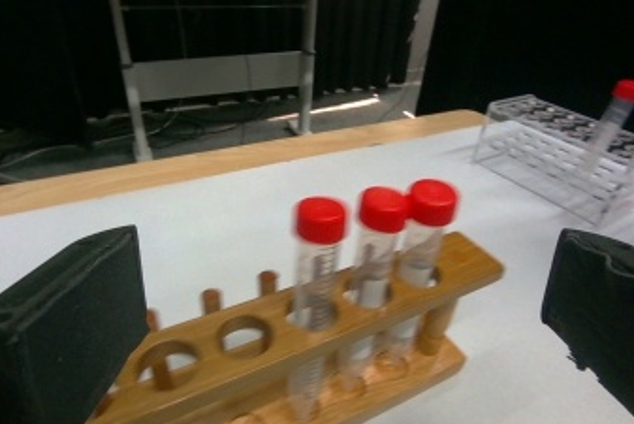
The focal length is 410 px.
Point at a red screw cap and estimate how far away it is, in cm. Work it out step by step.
Position in the image: (433, 196)
Edge pixels: (411, 202), (456, 202)
Apparent size = 456 - 411 = 45 px
Actual size ≈ 1.8 cm
Distance from the camera = focal length × actual size / apparent size = 410 × 1.8 / 45 = 16.4 cm
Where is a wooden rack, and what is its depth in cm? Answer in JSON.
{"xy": [187, 409], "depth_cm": 14.4}
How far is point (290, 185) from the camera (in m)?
0.425
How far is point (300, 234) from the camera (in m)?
0.154
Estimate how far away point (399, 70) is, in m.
2.605
